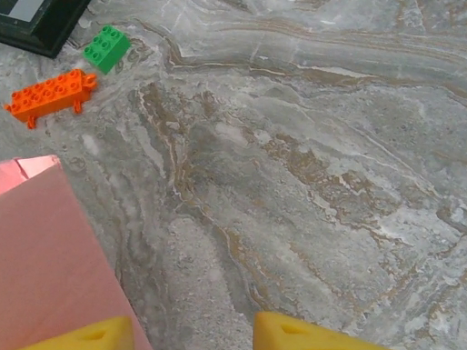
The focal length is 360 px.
If the hand sits mid-frame, which side of it, right or left, has less room to spare because of the orange brick at (47,96)?

Left

Were the photo reflected across its vertical midline, where would the green block at (110,45) end up, right or left?

Right

